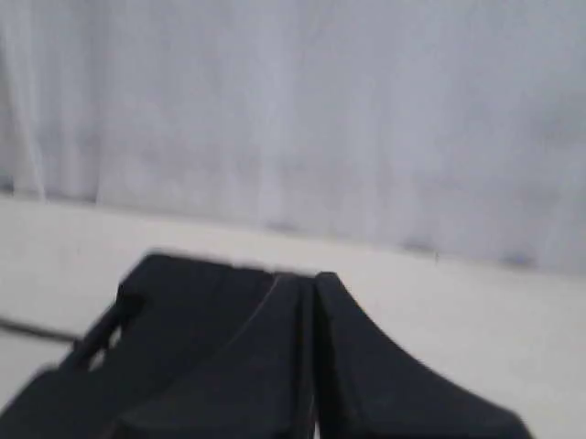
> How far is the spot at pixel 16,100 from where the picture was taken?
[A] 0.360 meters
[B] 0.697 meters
B
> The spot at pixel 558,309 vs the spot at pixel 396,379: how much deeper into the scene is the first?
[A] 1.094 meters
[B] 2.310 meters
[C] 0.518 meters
C
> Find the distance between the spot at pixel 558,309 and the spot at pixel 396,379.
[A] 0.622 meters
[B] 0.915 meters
A
